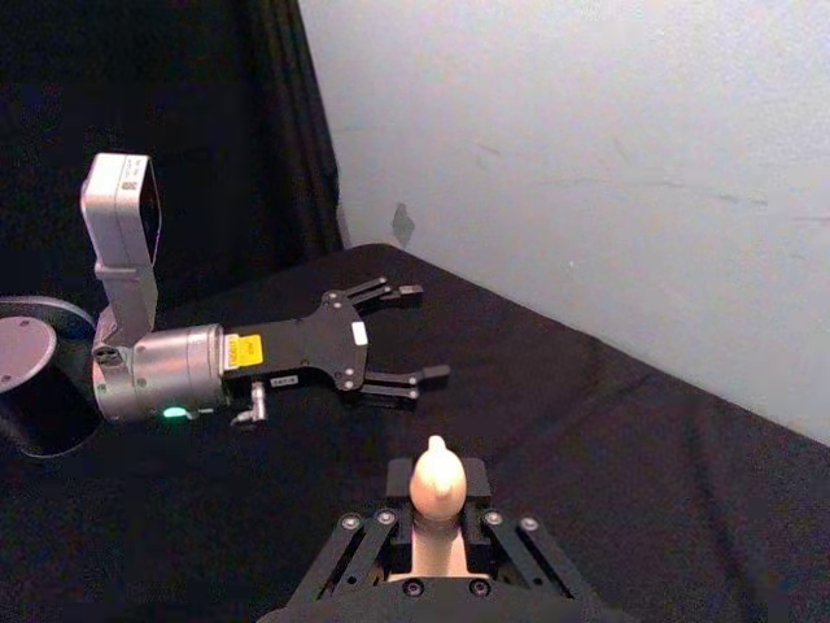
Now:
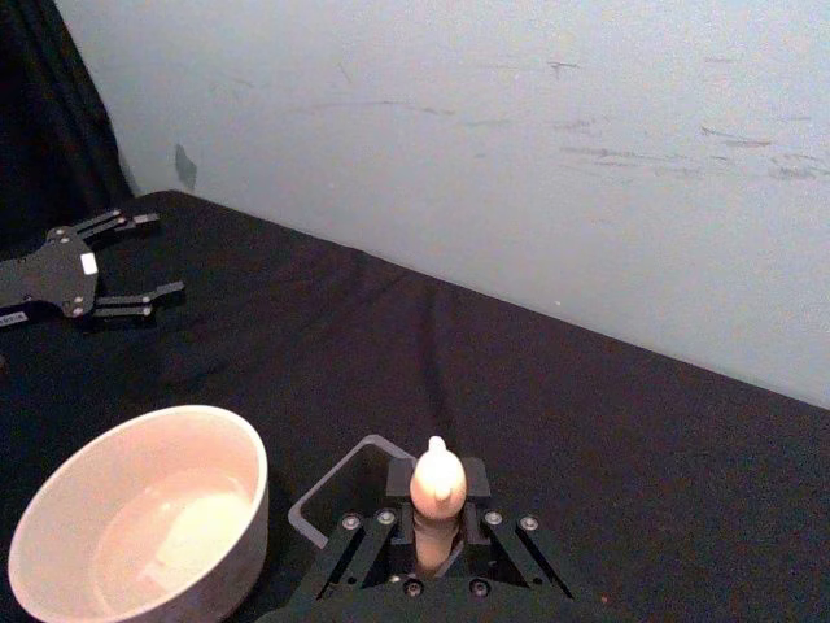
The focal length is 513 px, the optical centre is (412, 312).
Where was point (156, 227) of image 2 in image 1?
[418, 300]
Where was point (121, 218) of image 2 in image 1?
[387, 287]
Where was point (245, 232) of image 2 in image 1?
[463, 298]
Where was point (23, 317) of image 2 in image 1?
[295, 380]
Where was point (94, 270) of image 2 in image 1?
[364, 341]
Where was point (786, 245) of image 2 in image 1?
out of view
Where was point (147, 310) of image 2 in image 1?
[413, 393]
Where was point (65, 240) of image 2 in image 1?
[338, 305]
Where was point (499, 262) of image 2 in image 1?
[794, 381]
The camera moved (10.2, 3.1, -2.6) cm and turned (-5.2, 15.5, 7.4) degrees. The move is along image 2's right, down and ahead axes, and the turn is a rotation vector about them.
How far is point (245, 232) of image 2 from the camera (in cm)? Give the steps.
Match in image 1: (463, 298)
Lens distortion: small
Without the rotation = (463, 298) rotated by (5.2, -15.5, -7.4) degrees = (318, 253)
Shift in x = 318 - 245 = 73 px
Pixels from centre = 318 - 412 = -94 px
Depth = (focal length · move right - pixels from centre · move ahead) / shift = (513 · 10.2 - (-94) · (-2.6)) / 73 = (5232.6 - 244.4) / 73 = 4988.2 / 73 = 68.3 cm
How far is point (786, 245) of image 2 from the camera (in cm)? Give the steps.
Match in image 1: out of view, so can't triangulate
Estimated depth ≈ 33.7 cm
